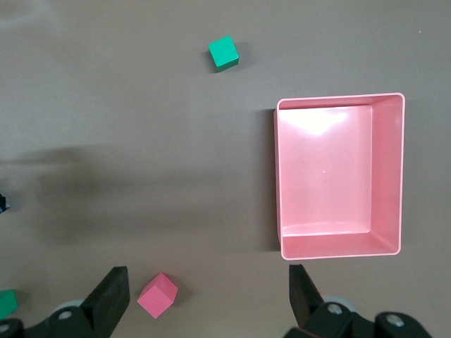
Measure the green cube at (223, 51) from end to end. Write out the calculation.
True size ~ 5.7 cm
Opposite edges: (219, 40), (229, 67)
Size in pixels = sqrt((229 - 219)**2 + (67 - 40)**2) = 29 px
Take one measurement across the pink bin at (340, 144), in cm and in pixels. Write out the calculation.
True size ~ 25.4 cm
Opposite edges: (276, 178), (402, 174)
Size in pixels = sqrt((402 - 276)**2 + (178 - 174)**2) = 126 px
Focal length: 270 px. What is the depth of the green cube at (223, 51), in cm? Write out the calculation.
Distance from the camera = focal length * true size / size in pixels = 270 * 5.7 / 29 = 53.1 cm
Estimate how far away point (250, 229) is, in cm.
65.1
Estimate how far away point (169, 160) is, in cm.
63.4
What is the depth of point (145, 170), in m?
0.638
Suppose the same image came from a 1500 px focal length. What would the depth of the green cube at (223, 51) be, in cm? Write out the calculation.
Distance from the camera = focal length * true size / size in pixels = 1500 * 5.7 / 29 = 294.8 cm
